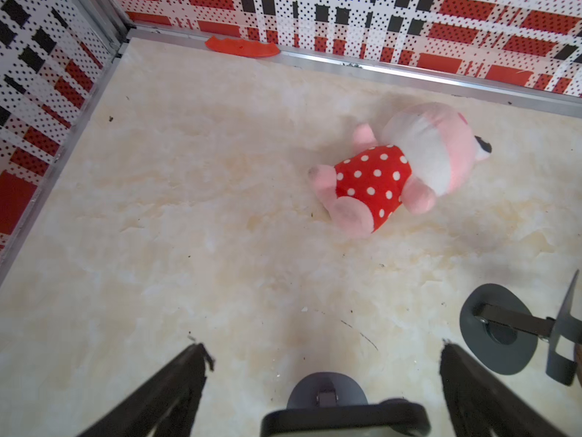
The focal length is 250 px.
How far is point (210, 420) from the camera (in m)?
0.238
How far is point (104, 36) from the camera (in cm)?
39.1
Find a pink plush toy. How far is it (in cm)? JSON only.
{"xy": [411, 169], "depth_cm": 25.6}
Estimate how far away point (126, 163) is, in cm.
31.2
